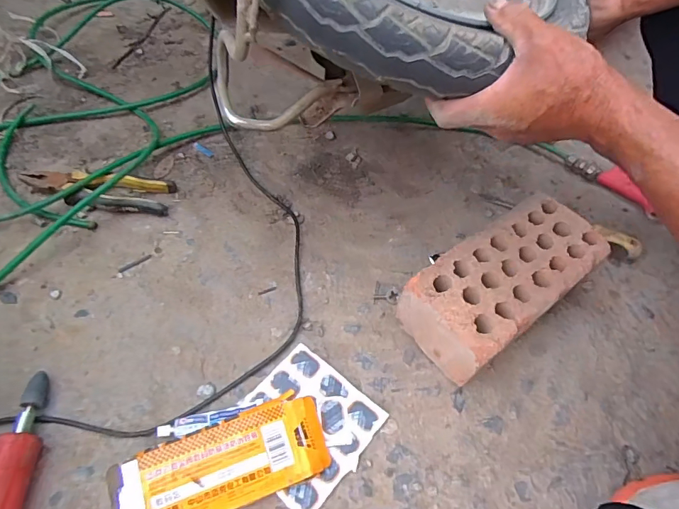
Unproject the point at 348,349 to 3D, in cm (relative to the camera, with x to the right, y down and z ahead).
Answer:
(1.0, 10.9, 48.8)

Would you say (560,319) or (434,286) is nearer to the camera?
(434,286)

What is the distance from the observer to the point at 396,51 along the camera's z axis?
12.41 inches

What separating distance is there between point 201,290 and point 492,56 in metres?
0.396

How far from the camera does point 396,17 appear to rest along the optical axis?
12.16 inches

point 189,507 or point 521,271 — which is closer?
point 189,507

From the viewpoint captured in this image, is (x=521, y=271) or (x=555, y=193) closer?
(x=521, y=271)

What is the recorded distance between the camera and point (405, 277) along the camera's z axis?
0.546 metres

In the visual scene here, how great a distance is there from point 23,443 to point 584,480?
537mm

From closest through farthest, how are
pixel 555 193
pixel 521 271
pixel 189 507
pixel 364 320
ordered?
pixel 189 507 < pixel 521 271 < pixel 364 320 < pixel 555 193

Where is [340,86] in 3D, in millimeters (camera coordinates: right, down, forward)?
(1, -172, 437)

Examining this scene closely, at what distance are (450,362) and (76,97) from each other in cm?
70.6

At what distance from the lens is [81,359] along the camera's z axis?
464 mm

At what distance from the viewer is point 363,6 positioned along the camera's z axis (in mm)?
307

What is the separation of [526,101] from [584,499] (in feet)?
1.245

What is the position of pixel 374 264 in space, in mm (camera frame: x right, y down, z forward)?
(46, 13, 556)

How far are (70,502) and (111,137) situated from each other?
1.620 feet

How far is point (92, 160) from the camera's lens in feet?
2.035

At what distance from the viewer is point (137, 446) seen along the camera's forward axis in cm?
41.6

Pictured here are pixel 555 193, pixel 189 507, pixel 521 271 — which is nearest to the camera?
pixel 189 507

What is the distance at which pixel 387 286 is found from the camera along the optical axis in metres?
0.539

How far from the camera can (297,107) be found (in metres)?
0.416

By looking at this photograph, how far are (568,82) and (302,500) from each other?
41.7 cm
